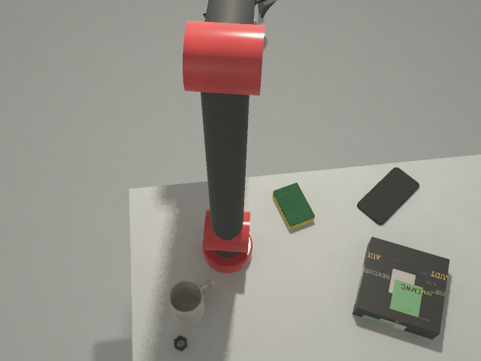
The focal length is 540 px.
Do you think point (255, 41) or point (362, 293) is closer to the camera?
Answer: point (255, 41)
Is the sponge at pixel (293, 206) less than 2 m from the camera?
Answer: yes
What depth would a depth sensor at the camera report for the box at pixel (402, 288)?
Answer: 1.12 m
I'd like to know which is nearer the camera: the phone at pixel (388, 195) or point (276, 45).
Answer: the phone at pixel (388, 195)
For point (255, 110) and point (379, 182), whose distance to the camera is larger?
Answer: point (255, 110)
